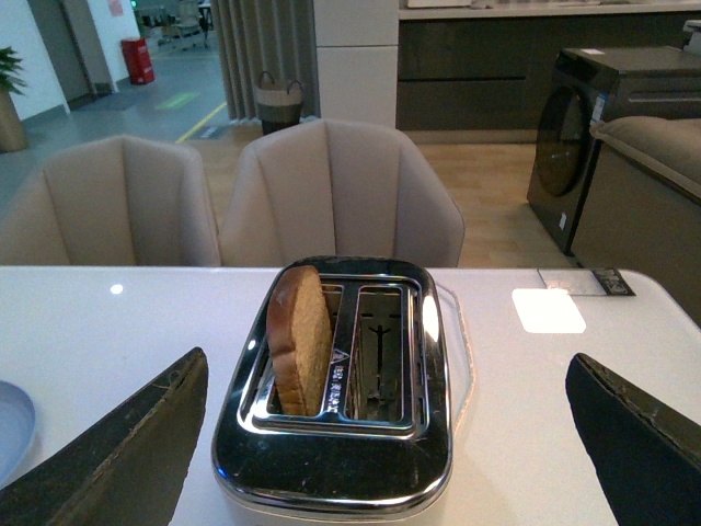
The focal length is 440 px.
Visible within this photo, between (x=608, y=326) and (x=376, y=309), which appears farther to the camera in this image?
(x=608, y=326)

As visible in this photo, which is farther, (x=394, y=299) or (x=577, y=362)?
(x=394, y=299)

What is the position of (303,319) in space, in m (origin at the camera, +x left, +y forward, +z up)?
(0.034, 0.316, -0.037)

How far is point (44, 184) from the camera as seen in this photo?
2.801 feet

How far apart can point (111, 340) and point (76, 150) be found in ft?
1.510

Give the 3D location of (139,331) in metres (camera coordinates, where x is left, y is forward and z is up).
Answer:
(0.306, 0.630, -0.092)

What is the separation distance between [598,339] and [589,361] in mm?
583

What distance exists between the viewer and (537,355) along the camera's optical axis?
0.570 m

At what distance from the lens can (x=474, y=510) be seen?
0.404 metres

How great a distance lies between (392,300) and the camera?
1.272 ft

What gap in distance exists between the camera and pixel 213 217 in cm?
81.3

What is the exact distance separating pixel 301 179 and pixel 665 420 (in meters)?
0.850

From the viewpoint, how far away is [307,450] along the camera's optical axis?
25.4 centimetres

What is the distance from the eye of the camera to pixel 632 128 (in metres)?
1.545

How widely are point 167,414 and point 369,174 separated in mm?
858

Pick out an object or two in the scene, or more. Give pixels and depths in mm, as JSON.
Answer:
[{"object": "chairs", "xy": [341, 186], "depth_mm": 916}]

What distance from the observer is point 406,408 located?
27.7 centimetres

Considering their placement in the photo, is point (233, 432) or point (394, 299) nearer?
point (233, 432)
